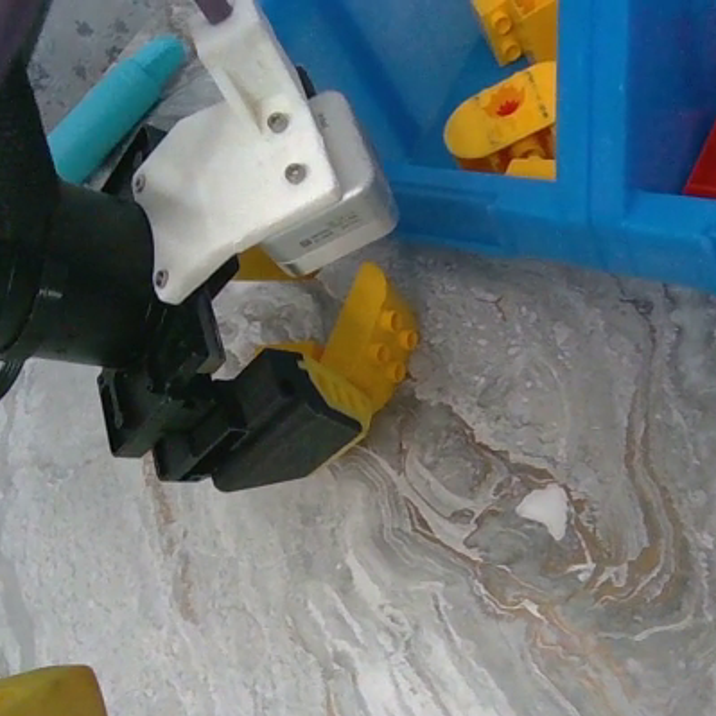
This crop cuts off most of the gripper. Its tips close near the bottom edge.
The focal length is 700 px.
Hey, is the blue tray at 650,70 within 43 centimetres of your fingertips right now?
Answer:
Yes
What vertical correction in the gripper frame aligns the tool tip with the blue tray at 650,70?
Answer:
8.1 centimetres up
